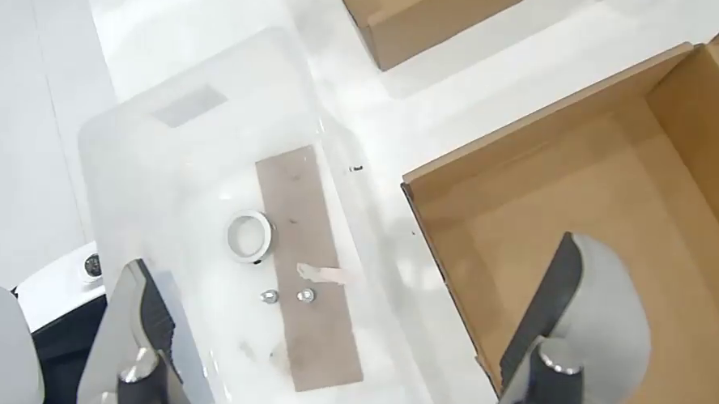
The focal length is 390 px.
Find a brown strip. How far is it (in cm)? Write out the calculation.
Pixel: (320, 340)
Opposite edges: (279, 154), (329, 386)
Span in pixels = √((329 - 279)² + (386 - 154)²) = 237 px
Real span ≈ 21.6 cm
Distance from the camera = focal length × real span / span in pixels = 390 × 21.6 / 237 = 35.5 cm
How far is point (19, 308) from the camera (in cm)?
38.5
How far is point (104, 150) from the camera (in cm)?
31.8
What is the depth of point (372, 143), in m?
0.35
